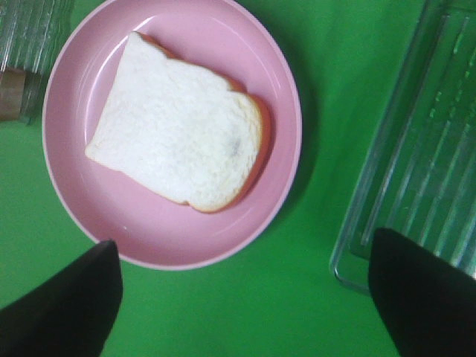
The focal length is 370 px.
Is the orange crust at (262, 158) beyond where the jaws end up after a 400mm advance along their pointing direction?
nope

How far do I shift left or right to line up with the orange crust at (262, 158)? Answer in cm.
2.0 right

